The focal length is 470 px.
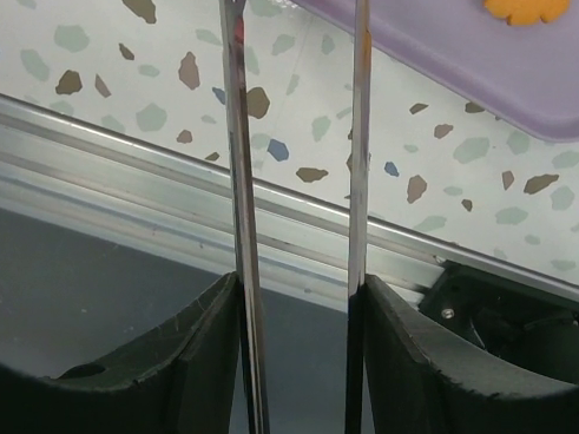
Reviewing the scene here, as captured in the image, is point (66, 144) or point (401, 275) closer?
point (66, 144)

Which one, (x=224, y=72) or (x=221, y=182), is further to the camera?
(x=221, y=182)

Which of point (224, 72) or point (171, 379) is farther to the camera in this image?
point (224, 72)

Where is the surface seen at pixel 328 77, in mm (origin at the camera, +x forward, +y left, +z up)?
(255, -21, 76)

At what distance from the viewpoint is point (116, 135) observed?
11.57 inches

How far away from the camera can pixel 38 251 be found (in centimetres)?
36.0

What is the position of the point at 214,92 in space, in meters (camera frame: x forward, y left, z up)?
(0.269, 0.043, 0.071)

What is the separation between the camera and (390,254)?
12.80 inches

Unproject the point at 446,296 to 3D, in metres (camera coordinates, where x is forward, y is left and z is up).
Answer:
(0.331, -0.114, -0.058)

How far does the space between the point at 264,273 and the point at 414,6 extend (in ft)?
0.671

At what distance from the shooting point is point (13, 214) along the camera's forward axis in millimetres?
340

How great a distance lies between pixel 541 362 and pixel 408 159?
16.7 centimetres

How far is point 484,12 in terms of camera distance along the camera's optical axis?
0.729 ft

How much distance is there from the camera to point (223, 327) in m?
0.111

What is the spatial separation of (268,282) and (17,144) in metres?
0.193

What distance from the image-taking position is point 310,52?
24.8 cm

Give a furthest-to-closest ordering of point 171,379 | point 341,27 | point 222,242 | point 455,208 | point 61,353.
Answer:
point 61,353
point 222,242
point 455,208
point 341,27
point 171,379

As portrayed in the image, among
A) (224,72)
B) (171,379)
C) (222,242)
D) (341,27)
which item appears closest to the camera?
(171,379)

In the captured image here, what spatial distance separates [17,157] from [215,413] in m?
0.277

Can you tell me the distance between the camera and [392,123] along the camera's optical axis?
0.875 feet

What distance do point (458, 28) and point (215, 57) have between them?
127 mm

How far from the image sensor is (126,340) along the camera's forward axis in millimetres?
416

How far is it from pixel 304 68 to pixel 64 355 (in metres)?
0.359
